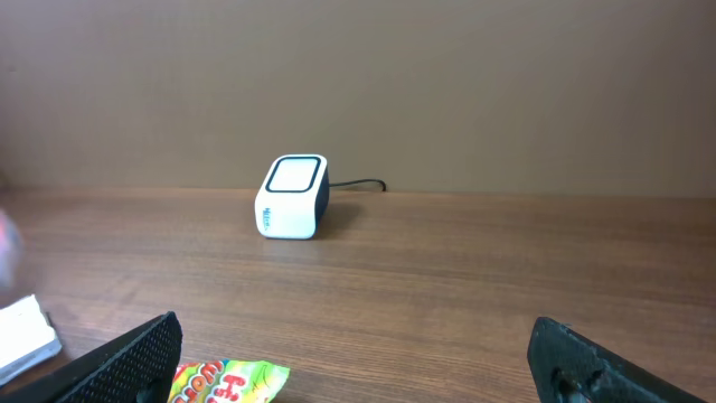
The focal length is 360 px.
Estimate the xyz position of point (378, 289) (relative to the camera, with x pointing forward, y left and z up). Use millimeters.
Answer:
(407, -27, -100)

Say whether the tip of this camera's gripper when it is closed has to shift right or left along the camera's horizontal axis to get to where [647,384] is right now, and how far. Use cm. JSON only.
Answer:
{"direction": "right", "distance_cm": 5.0}

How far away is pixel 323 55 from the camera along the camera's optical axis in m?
0.574

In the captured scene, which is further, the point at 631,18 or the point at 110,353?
the point at 631,18

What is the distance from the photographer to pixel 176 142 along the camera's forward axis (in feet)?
2.318

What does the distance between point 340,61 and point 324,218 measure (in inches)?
9.84

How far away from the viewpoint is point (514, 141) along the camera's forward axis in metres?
0.569

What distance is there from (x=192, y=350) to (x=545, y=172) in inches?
21.70

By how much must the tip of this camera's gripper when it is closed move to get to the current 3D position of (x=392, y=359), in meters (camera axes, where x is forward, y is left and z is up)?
(0.222, -0.033, -0.105)

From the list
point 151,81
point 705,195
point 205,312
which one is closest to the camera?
point 205,312

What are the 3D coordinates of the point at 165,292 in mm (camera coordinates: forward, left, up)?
(431, 227, -111)

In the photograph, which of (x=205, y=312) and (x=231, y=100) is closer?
(x=205, y=312)

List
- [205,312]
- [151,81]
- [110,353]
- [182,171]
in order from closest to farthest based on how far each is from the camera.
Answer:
[110,353]
[205,312]
[151,81]
[182,171]

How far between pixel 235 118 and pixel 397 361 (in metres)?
0.513

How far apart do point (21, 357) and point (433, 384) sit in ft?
1.173

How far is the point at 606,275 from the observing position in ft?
1.311

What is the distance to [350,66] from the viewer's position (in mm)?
573

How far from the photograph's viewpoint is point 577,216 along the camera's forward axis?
1.715ft

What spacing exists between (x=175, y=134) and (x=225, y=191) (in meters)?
0.146

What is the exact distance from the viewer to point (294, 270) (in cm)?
45.2

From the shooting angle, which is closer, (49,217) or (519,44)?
(519,44)

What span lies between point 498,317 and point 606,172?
0.361 m

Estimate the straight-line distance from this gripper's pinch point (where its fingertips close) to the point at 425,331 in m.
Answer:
0.274

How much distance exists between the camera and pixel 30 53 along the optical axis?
68.6 centimetres

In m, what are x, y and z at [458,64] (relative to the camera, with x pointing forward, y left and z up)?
(0.538, -0.154, 0.202)

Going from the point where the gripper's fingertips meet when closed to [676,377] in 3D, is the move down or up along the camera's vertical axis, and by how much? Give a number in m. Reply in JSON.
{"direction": "down", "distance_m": 0.104}

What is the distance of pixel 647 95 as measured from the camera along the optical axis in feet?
1.649
